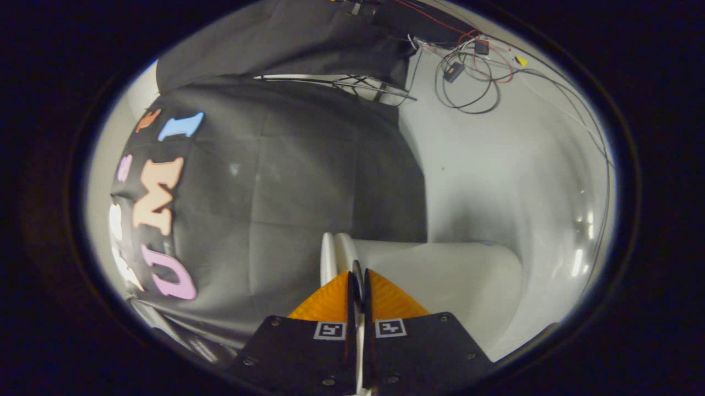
Q: Which is closer to the camera if you compare the point at x=470, y=146 and the black cloth booth wall seen at x=276, y=192?
A: the point at x=470, y=146
Q: What is the range offset of the point at x=320, y=240 behind the point at x=476, y=183, in centimeters?
A: roughly 16.8 cm
Q: What distance is the point at x=291, y=137 from the camera at, in centimeters?
A: roughly 60.4 cm
Q: Given the point at x=268, y=89 and the point at x=259, y=311, return the one closer to the camera.
A: the point at x=259, y=311
Q: Depth of the point at x=217, y=182 from the viewer, in centimeters?
A: roughly 52.8 cm
Q: Not the pixel distance, the real one: how far is the point at x=268, y=89 from the black cloth booth wall seen at x=276, y=192, in centimeters?
A: roughly 60.8 cm
Q: The point at x=476, y=183 to the point at x=470, y=146, how far, in centimeters?
A: roughly 13.3 cm
